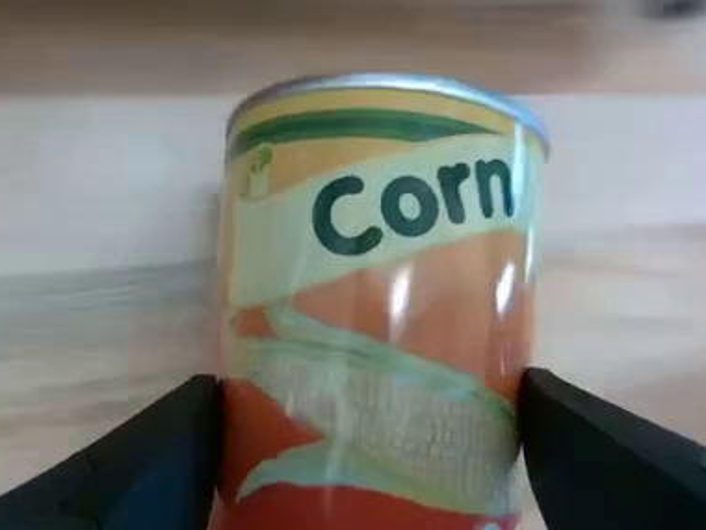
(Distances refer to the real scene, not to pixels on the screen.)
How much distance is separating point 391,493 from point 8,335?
108 millimetres

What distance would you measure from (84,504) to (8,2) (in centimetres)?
13.9

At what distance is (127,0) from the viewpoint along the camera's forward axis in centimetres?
15.6

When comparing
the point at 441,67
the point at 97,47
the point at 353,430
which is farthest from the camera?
the point at 441,67

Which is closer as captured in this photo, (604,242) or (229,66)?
(229,66)

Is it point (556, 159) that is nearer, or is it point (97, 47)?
point (97, 47)

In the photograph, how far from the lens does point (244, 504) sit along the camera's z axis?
0.09 metres

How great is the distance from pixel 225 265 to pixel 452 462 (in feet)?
0.16

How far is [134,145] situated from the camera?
155mm

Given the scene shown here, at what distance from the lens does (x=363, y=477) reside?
88 millimetres

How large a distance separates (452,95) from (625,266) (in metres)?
0.13

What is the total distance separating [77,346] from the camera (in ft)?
0.49

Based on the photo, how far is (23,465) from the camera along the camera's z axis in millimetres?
143

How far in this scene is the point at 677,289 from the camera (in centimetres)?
21.2

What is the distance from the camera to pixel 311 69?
0.564ft

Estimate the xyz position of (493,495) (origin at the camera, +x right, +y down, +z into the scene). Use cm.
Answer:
(2.2, 3.7, 9.6)

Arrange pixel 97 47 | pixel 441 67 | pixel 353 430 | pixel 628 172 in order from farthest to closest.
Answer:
pixel 628 172
pixel 441 67
pixel 97 47
pixel 353 430

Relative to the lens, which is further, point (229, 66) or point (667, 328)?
point (667, 328)

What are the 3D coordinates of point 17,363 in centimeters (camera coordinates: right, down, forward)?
(-8.4, 2.5, 14.4)

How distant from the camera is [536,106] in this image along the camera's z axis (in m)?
0.20

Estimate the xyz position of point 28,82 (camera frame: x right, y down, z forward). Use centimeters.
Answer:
(-8.2, -4.6, 14.8)

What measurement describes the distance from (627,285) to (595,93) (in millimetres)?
63

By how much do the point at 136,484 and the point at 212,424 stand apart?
29 millimetres
